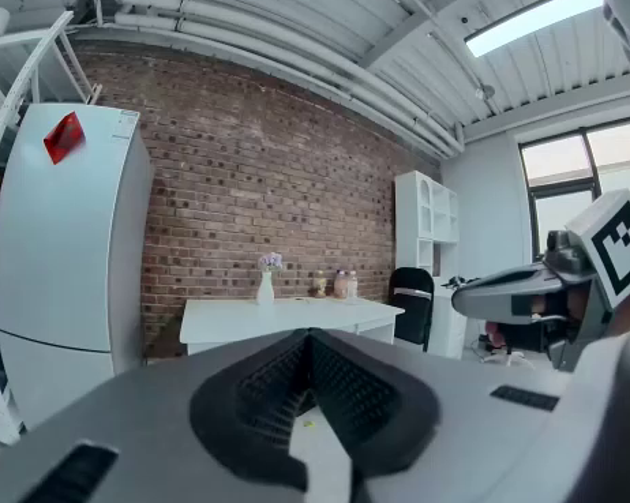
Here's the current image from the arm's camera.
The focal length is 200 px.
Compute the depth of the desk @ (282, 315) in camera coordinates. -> approx. 1064 mm
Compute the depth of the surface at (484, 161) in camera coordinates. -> approx. 2193 mm
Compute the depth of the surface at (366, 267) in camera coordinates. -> approx. 1880 mm
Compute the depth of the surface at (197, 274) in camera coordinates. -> approx. 1164 mm
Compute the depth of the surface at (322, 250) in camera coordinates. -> approx. 1631 mm
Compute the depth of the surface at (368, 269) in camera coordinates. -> approx. 1897 mm
